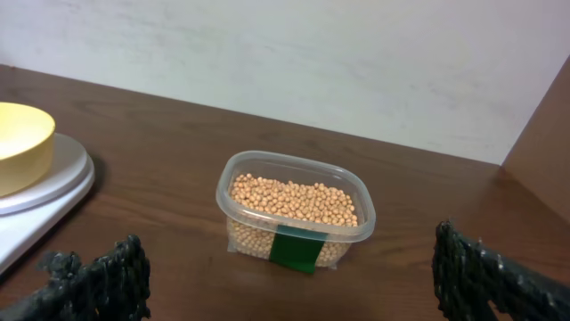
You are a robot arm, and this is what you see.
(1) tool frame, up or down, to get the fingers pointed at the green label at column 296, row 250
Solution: Move down.
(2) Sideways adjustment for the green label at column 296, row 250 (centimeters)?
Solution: My estimate is 1.2 cm right.
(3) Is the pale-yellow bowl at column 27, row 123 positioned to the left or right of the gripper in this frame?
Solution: It's left for the pale-yellow bowl at column 27, row 123.
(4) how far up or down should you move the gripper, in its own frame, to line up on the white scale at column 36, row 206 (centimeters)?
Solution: You'd move 8.1 cm down.
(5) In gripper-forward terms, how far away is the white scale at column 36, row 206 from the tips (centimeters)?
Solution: The white scale at column 36, row 206: 15.3 cm.
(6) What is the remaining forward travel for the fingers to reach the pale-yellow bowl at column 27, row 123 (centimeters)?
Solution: Approximately 21.6 cm.
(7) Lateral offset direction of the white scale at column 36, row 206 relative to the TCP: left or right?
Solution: Left, I think.
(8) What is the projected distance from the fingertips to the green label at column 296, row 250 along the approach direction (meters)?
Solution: Approximately 0.143 m.
